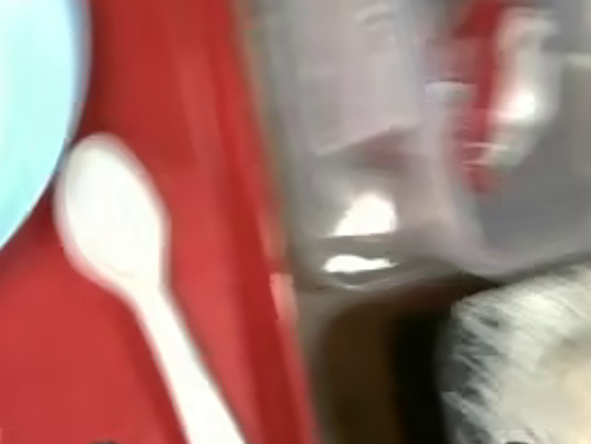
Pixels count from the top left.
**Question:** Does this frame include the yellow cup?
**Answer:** no

